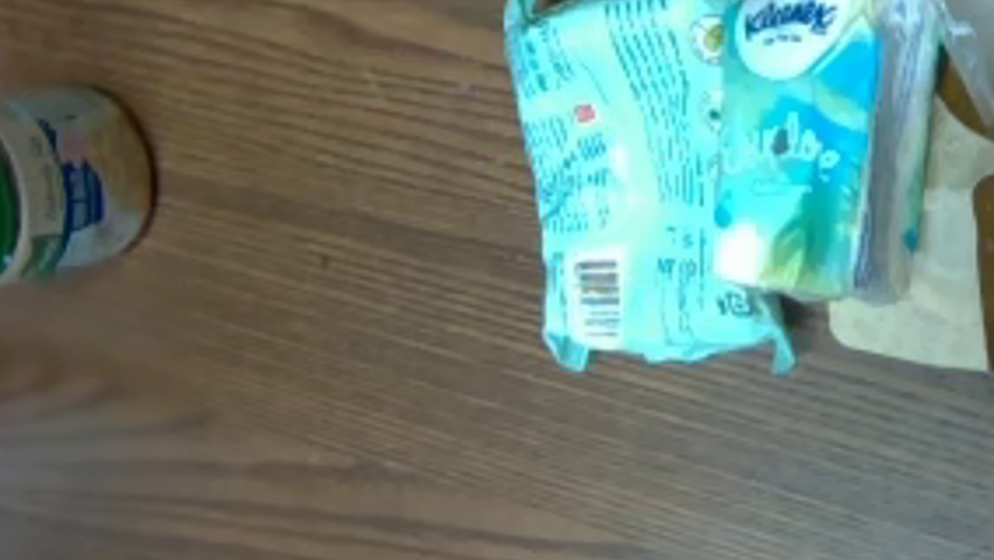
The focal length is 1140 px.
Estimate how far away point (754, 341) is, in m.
0.316
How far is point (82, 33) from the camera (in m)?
0.425
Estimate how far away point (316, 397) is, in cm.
41.1
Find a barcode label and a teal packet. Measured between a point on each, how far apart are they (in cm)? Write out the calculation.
Barcode label: at (593, 271), depth ≈ 33.4 cm
Teal packet: at (617, 54), depth ≈ 30.4 cm
Gap across the image ≈ 6.0 cm
Depth gap = 33.4 − 30.4 = 3.0 cm
Total distance = √(gap across the image² + depth gap²) = √(6.0² + 3.0²) = 6.7 cm
